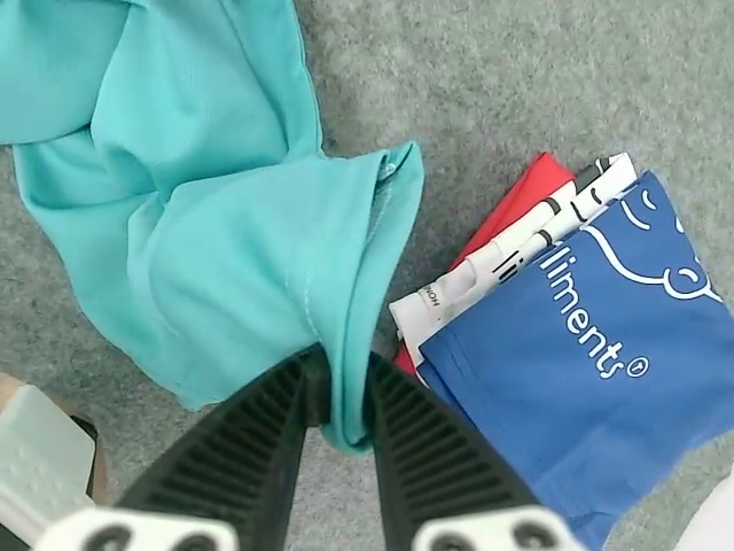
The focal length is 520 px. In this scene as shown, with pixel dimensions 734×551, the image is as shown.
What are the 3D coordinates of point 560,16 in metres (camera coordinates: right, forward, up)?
(0.109, 0.310, 0.155)

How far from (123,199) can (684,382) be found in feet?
0.975

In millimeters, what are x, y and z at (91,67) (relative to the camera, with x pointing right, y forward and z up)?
(-111, 201, 81)

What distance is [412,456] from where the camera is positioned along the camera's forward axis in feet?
0.312

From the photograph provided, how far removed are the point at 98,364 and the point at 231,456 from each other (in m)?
0.189

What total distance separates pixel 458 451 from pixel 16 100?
0.673ft

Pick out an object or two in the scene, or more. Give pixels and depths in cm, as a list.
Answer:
- red shirt [522, 195]: 29.6 cm
- blue shirt [574, 346]: 27.3 cm
- white shirt [516, 246]: 28.3 cm

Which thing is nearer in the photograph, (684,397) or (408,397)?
(408,397)

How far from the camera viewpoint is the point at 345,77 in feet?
0.878

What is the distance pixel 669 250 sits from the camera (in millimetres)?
287

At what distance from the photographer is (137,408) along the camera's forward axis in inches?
10.16

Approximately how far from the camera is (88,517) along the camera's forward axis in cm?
7.2

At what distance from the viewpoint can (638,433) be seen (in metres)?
0.281

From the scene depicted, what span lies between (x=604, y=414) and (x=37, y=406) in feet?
0.863

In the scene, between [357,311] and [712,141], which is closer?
[357,311]

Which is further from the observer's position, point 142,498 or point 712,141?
point 712,141

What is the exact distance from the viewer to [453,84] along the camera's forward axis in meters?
0.291

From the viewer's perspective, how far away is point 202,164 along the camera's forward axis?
20.2cm
